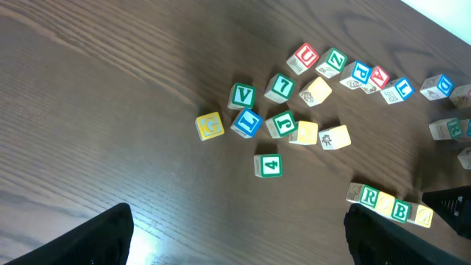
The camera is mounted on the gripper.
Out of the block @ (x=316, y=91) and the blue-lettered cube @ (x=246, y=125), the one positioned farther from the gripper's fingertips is the block.
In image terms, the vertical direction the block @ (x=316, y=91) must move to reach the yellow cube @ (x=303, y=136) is down.
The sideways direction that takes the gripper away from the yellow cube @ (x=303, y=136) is left.
